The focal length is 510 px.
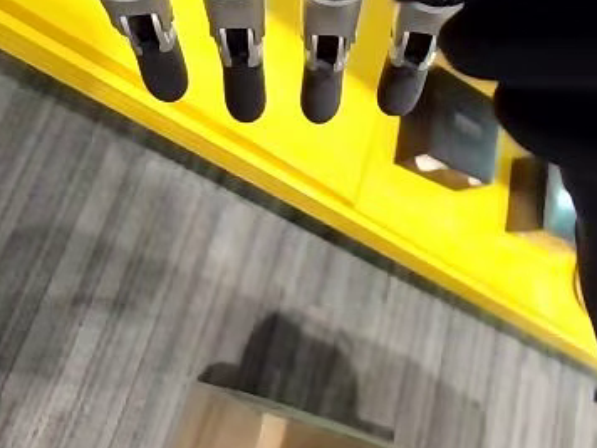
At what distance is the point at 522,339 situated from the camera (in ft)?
3.155

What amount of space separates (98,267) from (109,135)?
154mm

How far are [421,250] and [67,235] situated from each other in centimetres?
39.4

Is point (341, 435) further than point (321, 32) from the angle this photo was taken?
Yes

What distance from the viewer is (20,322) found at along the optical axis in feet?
1.837

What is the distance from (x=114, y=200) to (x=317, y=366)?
13.86 inches

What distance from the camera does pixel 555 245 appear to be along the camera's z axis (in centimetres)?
69.6

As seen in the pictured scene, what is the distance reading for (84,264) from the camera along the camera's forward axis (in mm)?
591

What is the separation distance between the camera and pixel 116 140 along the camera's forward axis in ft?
2.015

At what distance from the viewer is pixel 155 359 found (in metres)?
0.622

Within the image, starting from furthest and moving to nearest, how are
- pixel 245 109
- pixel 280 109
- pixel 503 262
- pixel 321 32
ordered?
pixel 503 262, pixel 280 109, pixel 245 109, pixel 321 32

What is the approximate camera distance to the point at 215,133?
472 millimetres

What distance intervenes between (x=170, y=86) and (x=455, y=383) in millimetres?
825

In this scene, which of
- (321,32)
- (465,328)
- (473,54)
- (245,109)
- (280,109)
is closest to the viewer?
(473,54)

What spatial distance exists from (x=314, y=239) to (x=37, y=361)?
36.1cm

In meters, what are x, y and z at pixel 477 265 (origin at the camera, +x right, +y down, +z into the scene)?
(0.223, 0.052, 0.617)

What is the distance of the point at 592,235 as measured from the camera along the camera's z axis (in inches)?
3.09

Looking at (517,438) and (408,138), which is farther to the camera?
(517,438)

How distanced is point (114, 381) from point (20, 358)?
0.319 feet

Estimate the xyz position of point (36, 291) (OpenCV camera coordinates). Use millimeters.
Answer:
(-274, 68, 568)

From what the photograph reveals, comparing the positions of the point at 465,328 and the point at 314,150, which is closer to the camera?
the point at 314,150

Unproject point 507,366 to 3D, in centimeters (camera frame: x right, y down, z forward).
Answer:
(39.0, 26.5, 93.2)

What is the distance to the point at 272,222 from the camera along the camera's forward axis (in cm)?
71.1
